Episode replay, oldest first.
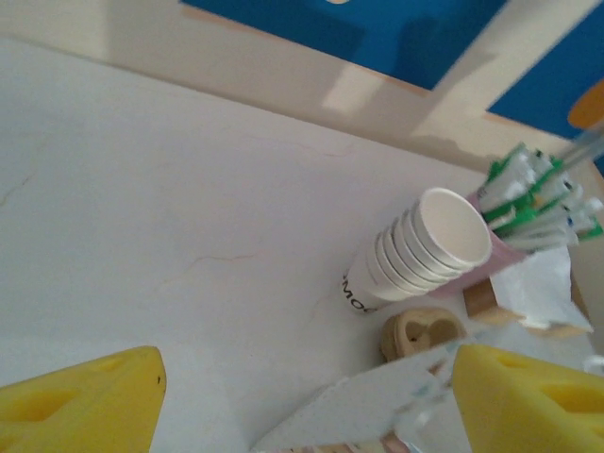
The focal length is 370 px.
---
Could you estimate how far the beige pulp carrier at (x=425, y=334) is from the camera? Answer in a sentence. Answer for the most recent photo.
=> The distance from the camera to the beige pulp carrier at (x=425, y=334) comes out to 0.472 m.
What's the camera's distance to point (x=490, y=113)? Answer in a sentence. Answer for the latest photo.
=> Relative to the camera, point (x=490, y=113) sits at a depth of 0.686 m.
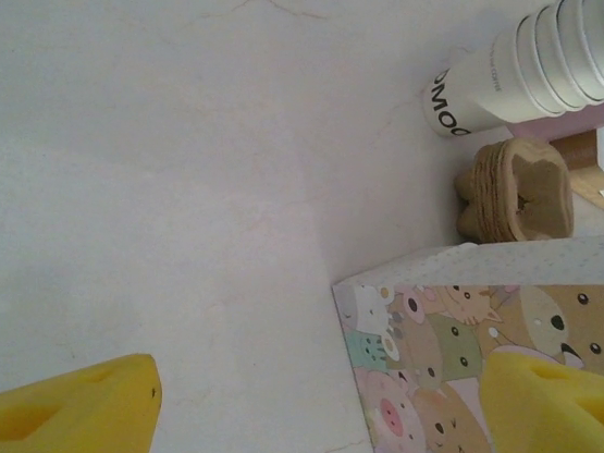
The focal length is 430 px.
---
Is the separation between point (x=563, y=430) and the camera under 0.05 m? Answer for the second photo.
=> No.
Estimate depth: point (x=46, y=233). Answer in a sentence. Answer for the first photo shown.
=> As far as I can tell, point (x=46, y=233) is 0.391 m from the camera.
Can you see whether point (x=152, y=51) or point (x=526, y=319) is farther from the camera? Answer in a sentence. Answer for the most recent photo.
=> Ranking point (x=152, y=51) and point (x=526, y=319) by depth, the farther comes out as point (x=152, y=51).
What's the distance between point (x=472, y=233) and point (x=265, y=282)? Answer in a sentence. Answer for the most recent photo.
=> The real-world distance between point (x=472, y=233) and point (x=265, y=282) is approximately 0.211 m.
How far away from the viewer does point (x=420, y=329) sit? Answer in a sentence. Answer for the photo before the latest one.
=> The estimated depth of point (x=420, y=329) from the camera is 0.459 m.
